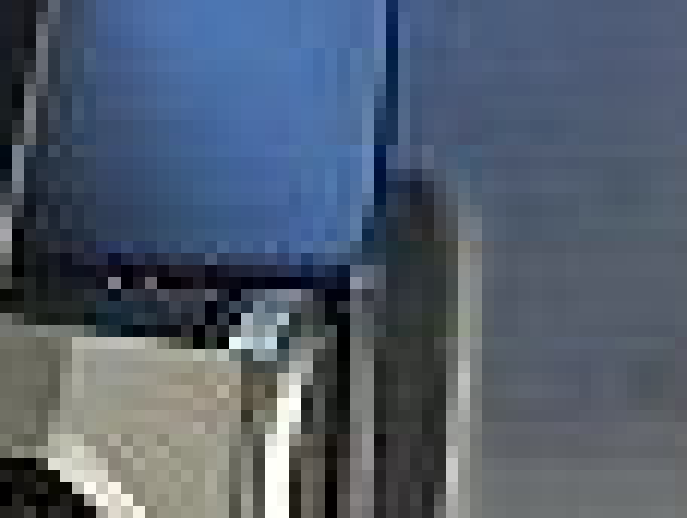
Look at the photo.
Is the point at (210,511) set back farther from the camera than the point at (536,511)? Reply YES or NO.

NO

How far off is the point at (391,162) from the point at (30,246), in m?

0.183 m

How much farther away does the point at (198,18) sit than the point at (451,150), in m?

0.083 m

